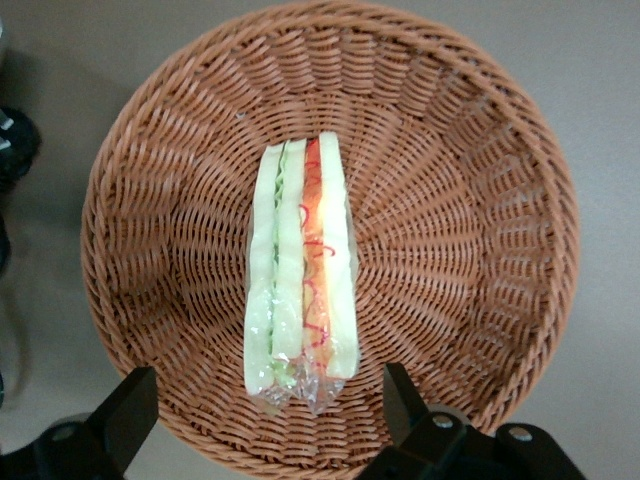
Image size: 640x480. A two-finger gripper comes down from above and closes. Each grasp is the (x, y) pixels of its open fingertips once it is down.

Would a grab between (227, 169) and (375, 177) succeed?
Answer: No

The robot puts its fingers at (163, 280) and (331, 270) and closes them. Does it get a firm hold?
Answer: No

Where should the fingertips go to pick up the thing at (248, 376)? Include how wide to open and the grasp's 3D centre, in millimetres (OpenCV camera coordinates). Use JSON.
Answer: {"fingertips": [[233, 283], [370, 281]], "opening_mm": 69, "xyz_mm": [-11, 19, 196]}

